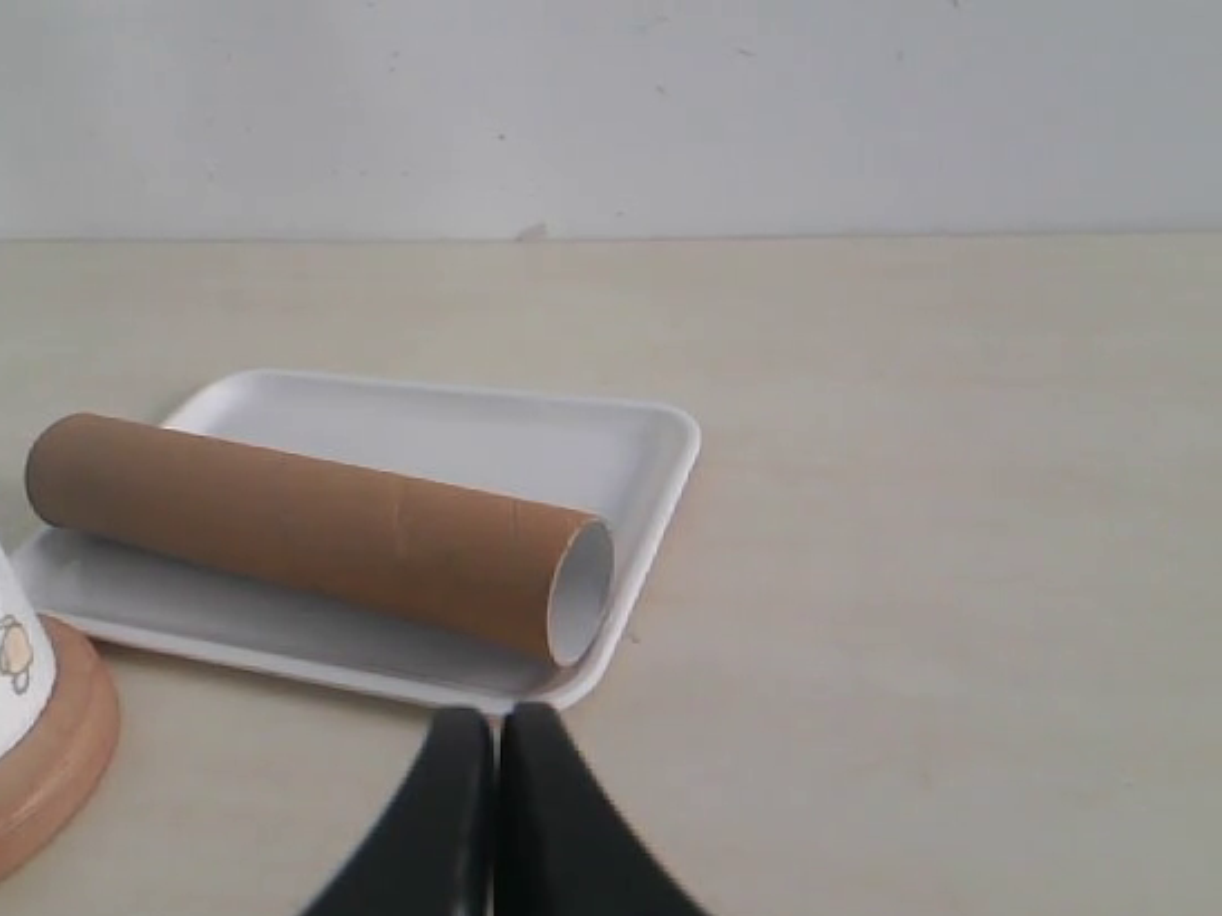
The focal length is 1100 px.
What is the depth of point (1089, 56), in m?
0.561
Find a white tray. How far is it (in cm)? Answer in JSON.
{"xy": [604, 456], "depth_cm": 49.3}
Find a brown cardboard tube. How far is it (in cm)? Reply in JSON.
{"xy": [510, 570], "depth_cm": 35.4}
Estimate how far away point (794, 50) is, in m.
0.600
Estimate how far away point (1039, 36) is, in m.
0.562
